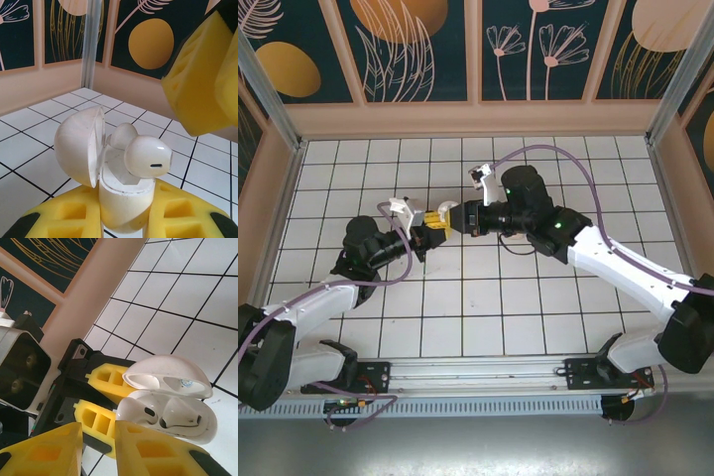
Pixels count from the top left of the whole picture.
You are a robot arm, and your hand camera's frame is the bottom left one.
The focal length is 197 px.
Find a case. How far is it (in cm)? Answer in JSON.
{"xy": [200, 428], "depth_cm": 9.5}
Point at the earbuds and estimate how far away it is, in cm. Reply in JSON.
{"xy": [141, 411], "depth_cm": 10.3}
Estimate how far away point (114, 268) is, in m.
0.671
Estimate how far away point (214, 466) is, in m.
0.054
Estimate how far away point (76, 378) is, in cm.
15.1
